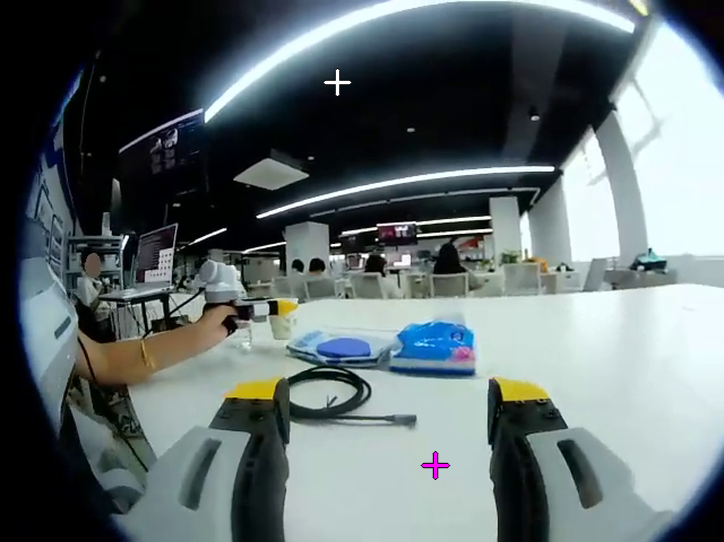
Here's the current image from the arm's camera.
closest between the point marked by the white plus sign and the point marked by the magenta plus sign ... point marked by the magenta plus sign
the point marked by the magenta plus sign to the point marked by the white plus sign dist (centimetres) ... 275.7
